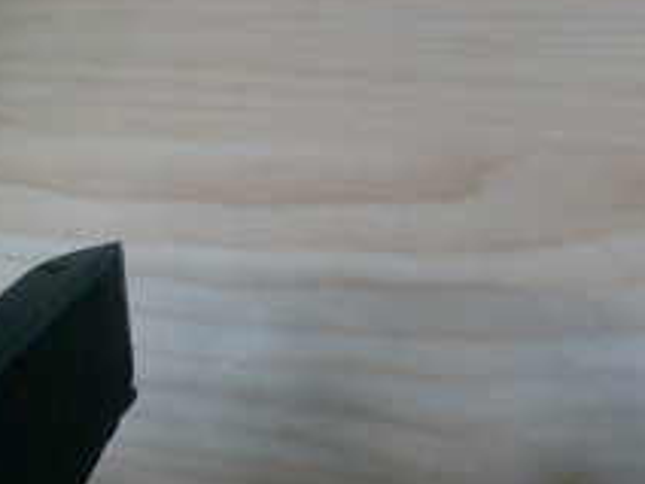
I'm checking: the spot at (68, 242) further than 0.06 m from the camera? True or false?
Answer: true
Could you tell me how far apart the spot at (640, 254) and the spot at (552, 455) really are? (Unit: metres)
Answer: 0.049
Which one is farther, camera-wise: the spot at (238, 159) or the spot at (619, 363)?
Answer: spot at (238, 159)
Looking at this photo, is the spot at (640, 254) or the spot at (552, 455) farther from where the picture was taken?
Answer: spot at (640, 254)
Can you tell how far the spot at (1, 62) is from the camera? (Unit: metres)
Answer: 0.187
